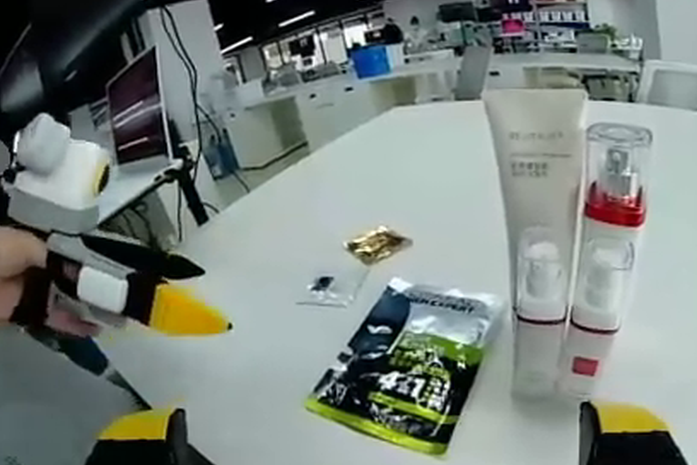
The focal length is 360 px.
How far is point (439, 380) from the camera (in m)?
0.245
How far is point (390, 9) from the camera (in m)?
4.912
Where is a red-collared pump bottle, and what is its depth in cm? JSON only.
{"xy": [619, 149], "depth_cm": 15.3}
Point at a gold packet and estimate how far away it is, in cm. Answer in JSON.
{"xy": [376, 243], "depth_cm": 43.6}
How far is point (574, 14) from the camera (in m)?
3.947
